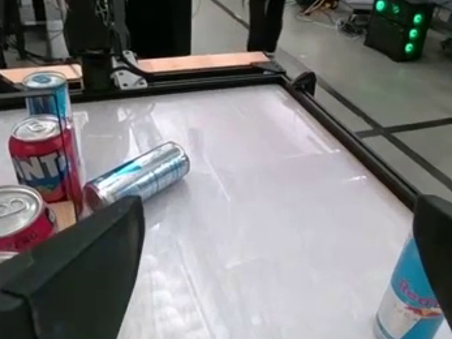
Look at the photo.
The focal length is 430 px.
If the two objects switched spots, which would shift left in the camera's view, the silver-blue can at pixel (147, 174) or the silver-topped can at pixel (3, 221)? The silver-blue can
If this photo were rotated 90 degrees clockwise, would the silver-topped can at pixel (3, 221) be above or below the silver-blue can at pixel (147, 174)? Above
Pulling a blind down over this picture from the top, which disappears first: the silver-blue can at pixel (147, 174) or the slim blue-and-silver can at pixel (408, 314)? The silver-blue can
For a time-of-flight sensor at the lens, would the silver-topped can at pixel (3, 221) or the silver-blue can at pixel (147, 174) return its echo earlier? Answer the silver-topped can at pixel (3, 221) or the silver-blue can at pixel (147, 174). The silver-topped can
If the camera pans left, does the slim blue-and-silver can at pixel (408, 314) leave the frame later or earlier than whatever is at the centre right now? Earlier
